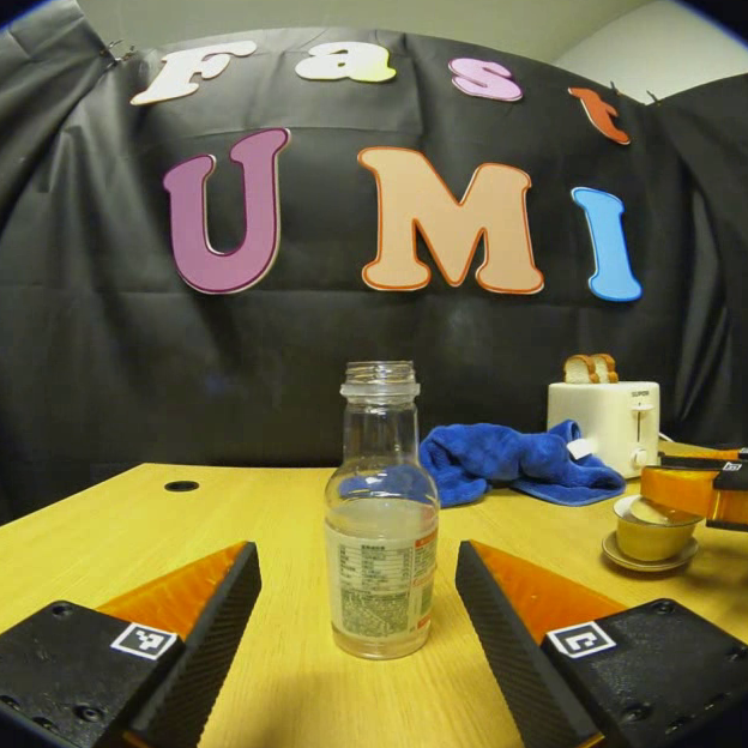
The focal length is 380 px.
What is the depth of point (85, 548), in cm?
27.5
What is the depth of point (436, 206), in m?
0.591
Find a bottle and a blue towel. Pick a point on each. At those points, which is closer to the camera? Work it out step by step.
Bottle: at (382, 490), depth ≈ 16.5 cm
Blue towel: at (478, 454), depth ≈ 47.3 cm
Comparison: 16.5 < 47.3
Answer: bottle
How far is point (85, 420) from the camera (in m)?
0.578
